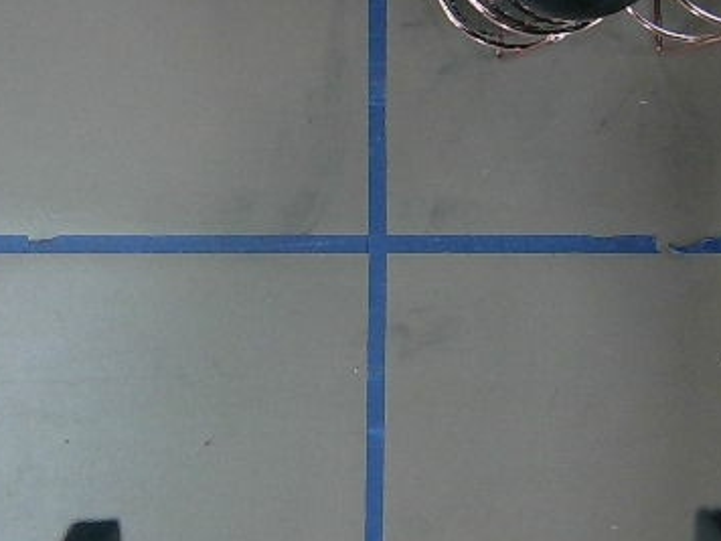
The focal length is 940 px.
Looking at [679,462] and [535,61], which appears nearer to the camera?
[535,61]

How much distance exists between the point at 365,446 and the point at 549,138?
7.72 inches

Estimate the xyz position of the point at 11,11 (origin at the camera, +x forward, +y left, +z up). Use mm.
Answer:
(485, 187, 138)

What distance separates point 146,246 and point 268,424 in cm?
11.8

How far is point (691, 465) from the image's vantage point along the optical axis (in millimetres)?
534

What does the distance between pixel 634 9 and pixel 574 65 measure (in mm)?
44

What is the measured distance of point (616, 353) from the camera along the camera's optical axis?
52.4 centimetres

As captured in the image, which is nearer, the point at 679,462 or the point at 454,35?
the point at 454,35

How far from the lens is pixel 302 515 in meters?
0.528

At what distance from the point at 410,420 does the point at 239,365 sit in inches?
3.85

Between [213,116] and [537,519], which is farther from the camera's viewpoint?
[537,519]

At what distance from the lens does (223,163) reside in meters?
0.501

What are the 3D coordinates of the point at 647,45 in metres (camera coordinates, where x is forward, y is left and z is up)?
(0.503, -0.156, 0.122)

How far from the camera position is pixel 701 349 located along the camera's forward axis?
1.727 feet

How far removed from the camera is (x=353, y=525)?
1.740 ft

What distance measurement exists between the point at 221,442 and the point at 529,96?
253 millimetres

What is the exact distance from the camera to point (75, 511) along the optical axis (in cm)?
52.3

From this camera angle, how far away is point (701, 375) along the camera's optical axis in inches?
20.80

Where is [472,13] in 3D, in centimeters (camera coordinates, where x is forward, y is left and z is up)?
(46.6, -5.7, 13.0)

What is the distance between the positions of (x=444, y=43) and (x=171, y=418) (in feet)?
0.827

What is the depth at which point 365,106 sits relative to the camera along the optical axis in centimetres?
50.0
